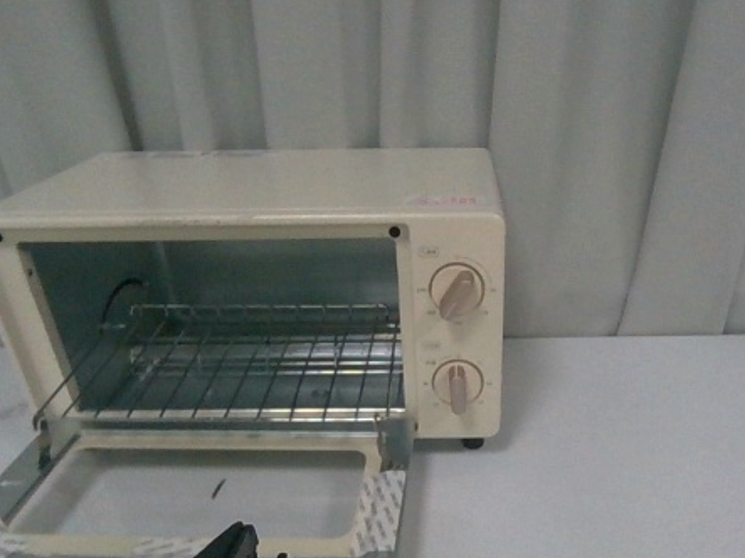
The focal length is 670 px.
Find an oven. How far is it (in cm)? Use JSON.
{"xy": [237, 328], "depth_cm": 60.2}
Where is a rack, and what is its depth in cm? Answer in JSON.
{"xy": [249, 365], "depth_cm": 57.1}
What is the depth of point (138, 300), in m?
0.567
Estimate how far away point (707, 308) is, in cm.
65.7
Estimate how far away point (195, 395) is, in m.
0.536
